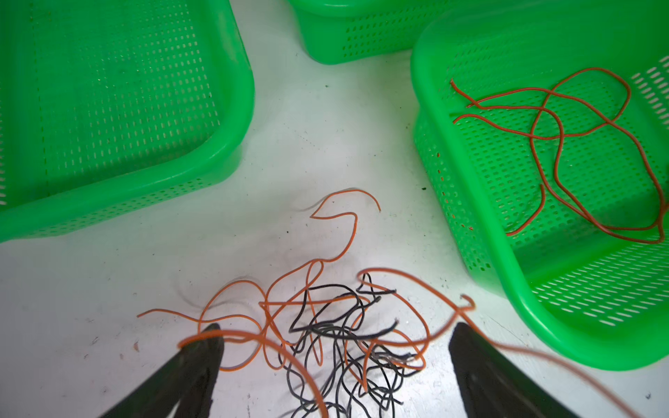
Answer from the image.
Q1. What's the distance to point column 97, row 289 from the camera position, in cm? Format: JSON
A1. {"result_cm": 21.0}

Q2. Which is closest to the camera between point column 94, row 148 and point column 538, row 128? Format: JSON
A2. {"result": "point column 94, row 148"}

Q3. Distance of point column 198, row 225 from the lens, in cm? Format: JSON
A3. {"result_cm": 23.1}

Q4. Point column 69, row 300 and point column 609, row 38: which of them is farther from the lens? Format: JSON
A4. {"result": "point column 609, row 38"}

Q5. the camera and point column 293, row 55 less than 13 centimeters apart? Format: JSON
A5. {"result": false}

